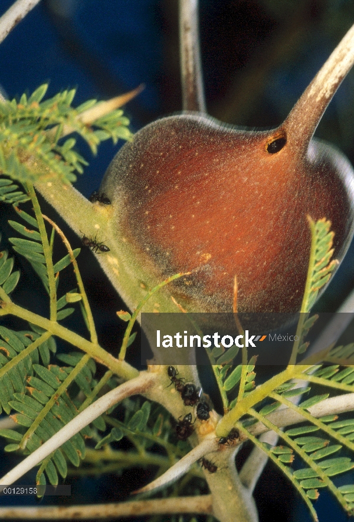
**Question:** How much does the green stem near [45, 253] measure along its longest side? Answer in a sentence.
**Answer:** I make the green stem near [45, 253] about 2.4 centimetres.

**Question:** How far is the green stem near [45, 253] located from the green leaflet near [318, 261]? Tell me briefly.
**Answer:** roughly 4.8 centimetres

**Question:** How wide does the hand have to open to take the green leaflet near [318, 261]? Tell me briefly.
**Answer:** Probably around 0.4 centimetres.

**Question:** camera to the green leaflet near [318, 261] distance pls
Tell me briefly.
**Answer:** Close to 10.2 centimetres.

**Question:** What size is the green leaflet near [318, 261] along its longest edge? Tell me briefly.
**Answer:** Around 1.3 centimetres long.

